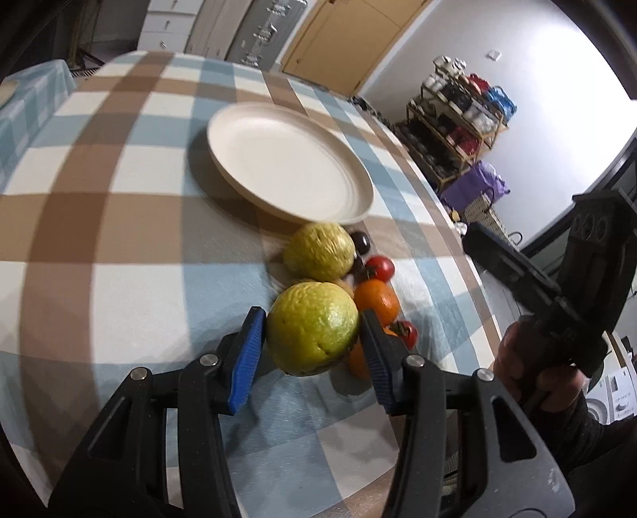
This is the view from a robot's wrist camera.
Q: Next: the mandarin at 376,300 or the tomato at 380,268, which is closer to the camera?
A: The mandarin
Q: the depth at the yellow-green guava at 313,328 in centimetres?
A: 10.1 cm
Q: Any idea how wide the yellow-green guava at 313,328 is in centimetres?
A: 4.3 cm
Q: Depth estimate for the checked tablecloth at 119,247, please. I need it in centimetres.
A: 14.2 cm
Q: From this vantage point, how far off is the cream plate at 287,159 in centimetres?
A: 29.7 cm
